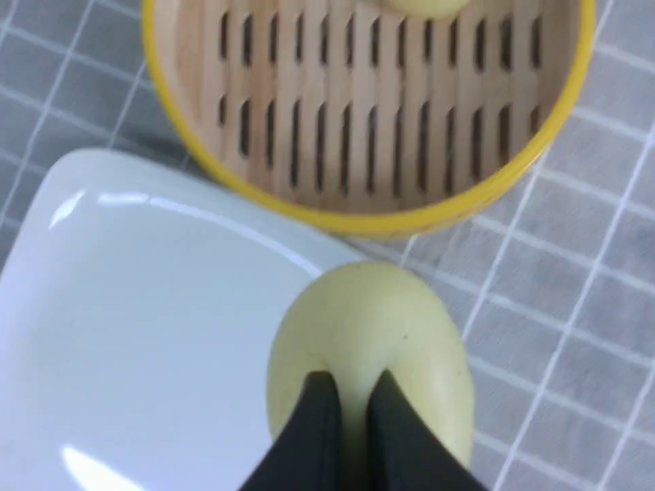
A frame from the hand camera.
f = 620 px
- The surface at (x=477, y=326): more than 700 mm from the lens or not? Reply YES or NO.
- NO
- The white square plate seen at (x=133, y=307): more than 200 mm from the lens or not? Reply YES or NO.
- YES
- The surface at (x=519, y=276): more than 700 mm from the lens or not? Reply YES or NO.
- NO
